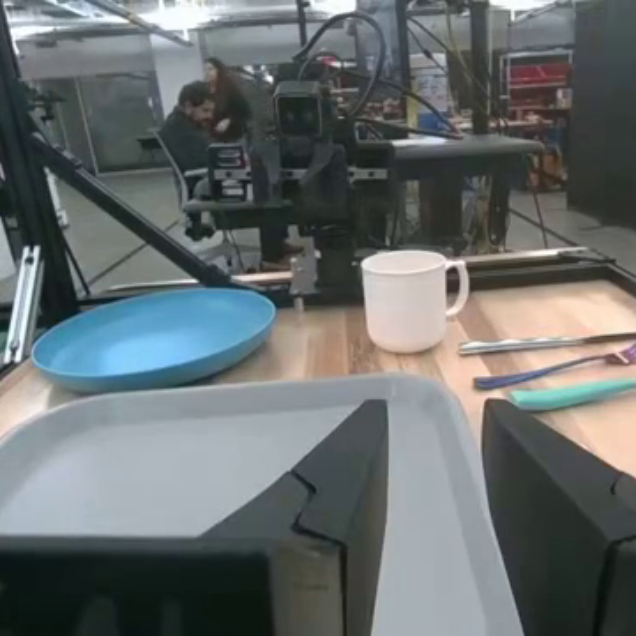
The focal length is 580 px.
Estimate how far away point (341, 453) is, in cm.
8.1
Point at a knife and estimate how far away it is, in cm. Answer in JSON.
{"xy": [474, 347], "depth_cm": 58.9}
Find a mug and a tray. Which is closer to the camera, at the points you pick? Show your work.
Mug: at (403, 274), depth ≈ 56.0 cm
Tray: at (133, 465), depth ≈ 43.3 cm
Depths: 43.3 < 56.0
Answer: tray
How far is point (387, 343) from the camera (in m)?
0.605
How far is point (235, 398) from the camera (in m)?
0.497
